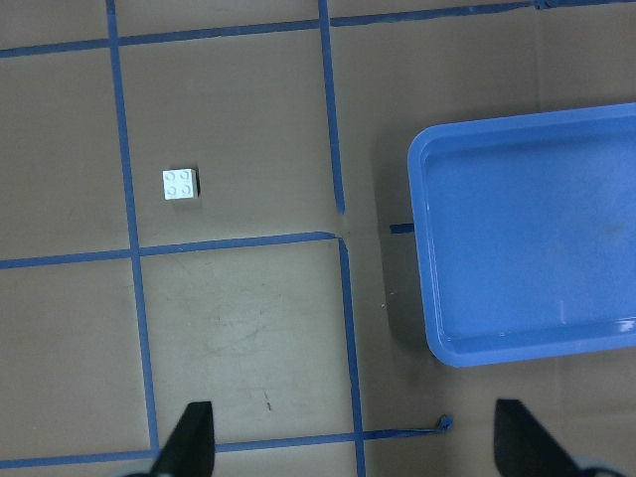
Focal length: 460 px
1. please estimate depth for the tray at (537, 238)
530 mm.
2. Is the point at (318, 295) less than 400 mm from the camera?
Nope.
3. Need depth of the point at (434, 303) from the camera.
506 mm.
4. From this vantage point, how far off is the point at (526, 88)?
531 mm.
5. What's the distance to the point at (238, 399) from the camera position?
550 mm.
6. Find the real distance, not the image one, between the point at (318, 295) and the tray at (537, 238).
261 mm.
